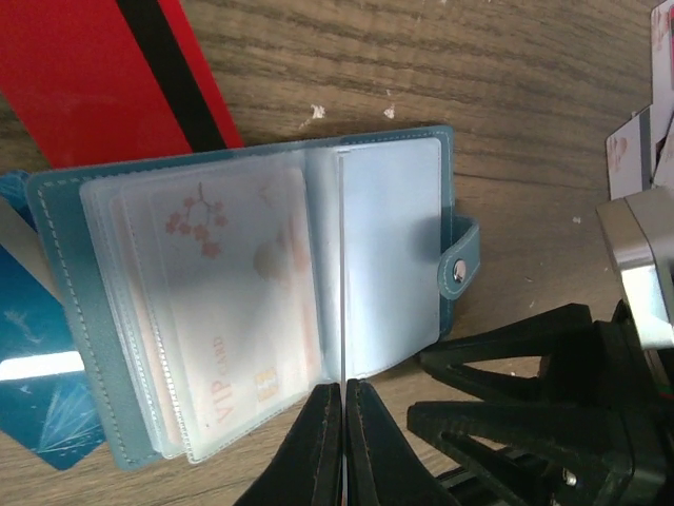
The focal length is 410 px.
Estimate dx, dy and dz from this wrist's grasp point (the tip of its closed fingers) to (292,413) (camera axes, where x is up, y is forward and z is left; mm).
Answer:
(-34, 86, 22)

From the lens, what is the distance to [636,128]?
0.869 feet

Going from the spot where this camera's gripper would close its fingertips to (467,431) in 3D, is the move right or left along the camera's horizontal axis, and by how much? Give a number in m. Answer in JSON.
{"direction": "right", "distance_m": 0.049}

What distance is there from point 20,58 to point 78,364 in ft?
0.292

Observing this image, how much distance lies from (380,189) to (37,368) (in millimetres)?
128

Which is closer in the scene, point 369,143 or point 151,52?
point 151,52

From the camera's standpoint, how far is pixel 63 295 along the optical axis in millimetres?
118

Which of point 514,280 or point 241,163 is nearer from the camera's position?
point 241,163

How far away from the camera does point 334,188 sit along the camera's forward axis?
0.488 feet

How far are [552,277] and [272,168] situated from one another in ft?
0.662

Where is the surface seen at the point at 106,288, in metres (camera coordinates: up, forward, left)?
(-0.009, 0.119, 0.068)

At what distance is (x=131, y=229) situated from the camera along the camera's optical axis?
11.7 cm

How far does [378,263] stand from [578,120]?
159 millimetres

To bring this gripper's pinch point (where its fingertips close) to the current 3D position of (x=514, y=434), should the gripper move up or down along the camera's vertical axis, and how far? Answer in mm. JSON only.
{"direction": "down", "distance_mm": 30}

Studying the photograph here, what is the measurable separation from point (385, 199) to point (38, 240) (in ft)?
0.377

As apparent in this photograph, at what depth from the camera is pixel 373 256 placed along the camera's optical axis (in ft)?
0.541

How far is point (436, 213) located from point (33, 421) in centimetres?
16.5

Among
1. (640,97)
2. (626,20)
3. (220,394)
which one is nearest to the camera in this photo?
(220,394)

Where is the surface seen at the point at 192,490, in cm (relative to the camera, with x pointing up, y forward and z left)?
(-9.4, 16.5, 6.0)

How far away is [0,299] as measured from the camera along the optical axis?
117mm

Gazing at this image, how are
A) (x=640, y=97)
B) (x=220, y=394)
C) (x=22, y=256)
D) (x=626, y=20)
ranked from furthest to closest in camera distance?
(x=640, y=97) > (x=626, y=20) > (x=220, y=394) > (x=22, y=256)

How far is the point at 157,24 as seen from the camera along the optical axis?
0.395 ft

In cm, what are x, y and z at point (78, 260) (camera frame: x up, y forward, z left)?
(-0.1, 11.7, 7.5)

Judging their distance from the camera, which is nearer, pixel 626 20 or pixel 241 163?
pixel 241 163

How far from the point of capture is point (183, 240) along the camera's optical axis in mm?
126

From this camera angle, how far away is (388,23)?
0.159 m

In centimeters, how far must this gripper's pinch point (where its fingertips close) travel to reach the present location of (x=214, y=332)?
6.1
